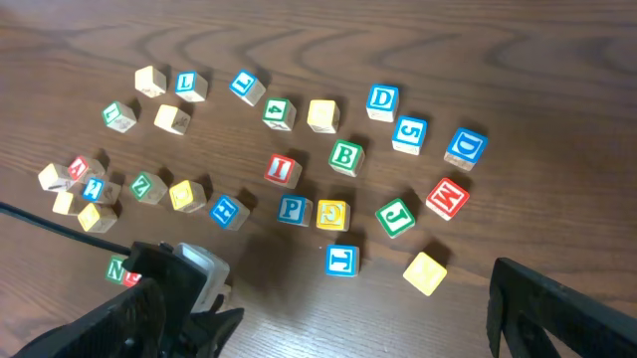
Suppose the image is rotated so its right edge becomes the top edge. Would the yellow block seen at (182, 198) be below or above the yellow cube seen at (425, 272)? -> Below.
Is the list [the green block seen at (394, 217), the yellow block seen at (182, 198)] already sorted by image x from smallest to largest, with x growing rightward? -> No.
